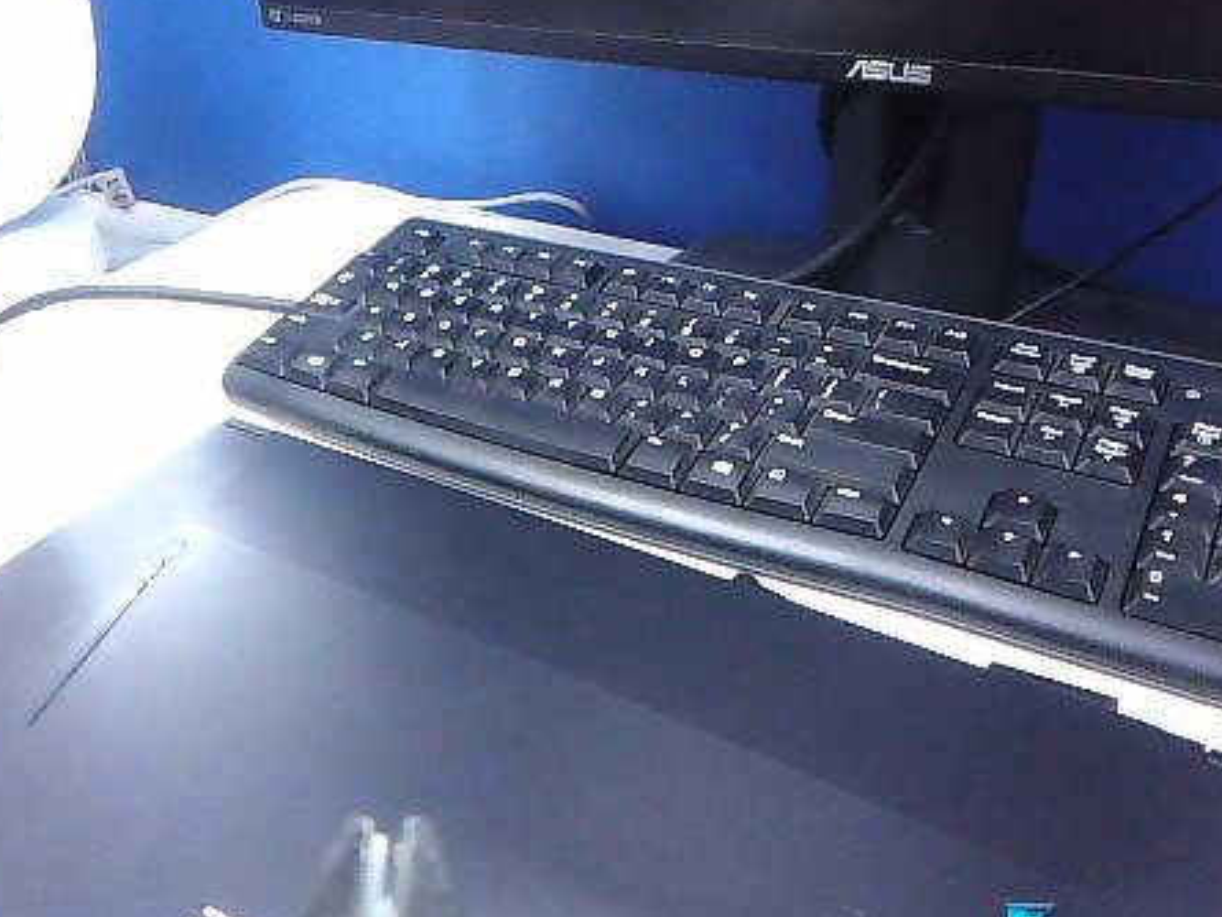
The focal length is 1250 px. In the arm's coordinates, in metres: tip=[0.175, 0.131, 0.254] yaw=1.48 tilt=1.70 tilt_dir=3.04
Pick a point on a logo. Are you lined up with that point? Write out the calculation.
Logo: pixel (866, 70)
Going straight down, the gripper lands: below the picture
Gap right in the picture ≈ 0.133 m
Gap up in the picture ≈ 0.381 m
Picture right, in the arm's axes = (cos(yaw), sin(yaw)) = (cos(1.48), sin(1.48)) = (0.091, 0.996)
Picture up, in the arm's axes = (-sin(yaw), cos(yaw)) = (-0.996, 0.091)
Move = gap right × picture right + gap up × picture up = 0.133 × (0.091, 0.996) + 0.381 × (-0.996, 0.091) = (-0.367, 0.167) m
Target = tip + move = (0.175, 0.131) + (-0.367, 0.167) = (-0.192, 0.298) m
Distance to move = √((-0.367)² + 0.167²) = 0.403 m
Lined up (within 0.02 m)? 0.403 ≥ 0.02, so no
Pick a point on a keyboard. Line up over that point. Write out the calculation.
Keyboard: pixel (1124, 509)
Going straight down, the gripper lands: below the picture
Gap right in the picture ≈ 0.196 m
Gap up in the picture ≈ 0.276 m
Picture right, in the arm's axes = (cos(yaw), sin(yaw)) = (cos(1.48), sin(1.48)) = (0.091, 0.996)
Picture up, in the arm's axes = (-sin(yaw), cos(yaw)) = (-0.996, 0.091)
Move = gap right × picture right + gap up × picture up = 0.196 × (0.091, 0.996) + 0.276 × (-0.996, 0.091) = (-0.257, 0.220) m
Target = tip + move = (0.175, 0.131) + (-0.257, 0.220) = (-0.082, 0.351) m
Distance to move = √((-0.257)² + 0.220²) = 0.338 m
Lined up already (within 0.02 m)? 0.338 ≥ 0.02, so no
